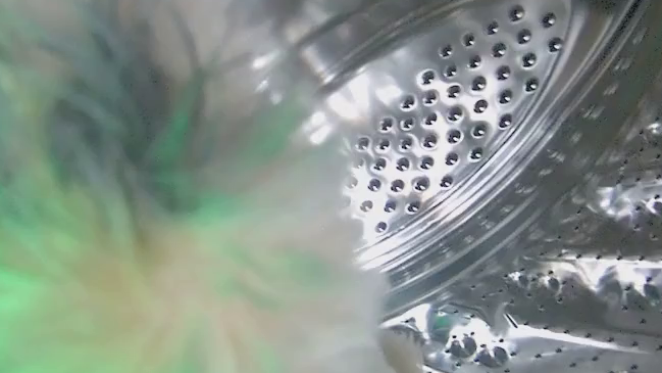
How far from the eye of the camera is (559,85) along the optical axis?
351 millimetres

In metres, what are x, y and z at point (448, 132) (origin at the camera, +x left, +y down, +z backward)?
(-0.072, -0.035, -0.349)

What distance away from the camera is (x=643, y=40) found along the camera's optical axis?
1.062 ft

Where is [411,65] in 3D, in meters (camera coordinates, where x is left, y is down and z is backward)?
(-0.047, -0.074, -0.322)

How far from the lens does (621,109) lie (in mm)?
327

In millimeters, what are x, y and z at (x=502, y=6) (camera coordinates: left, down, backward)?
(-99, -108, -323)

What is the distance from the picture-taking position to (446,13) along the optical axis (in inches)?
12.28

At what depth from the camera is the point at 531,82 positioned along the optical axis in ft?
1.158

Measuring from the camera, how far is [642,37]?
325 mm

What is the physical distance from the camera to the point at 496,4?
320 millimetres

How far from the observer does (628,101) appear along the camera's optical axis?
32.7cm

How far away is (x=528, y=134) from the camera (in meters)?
0.353
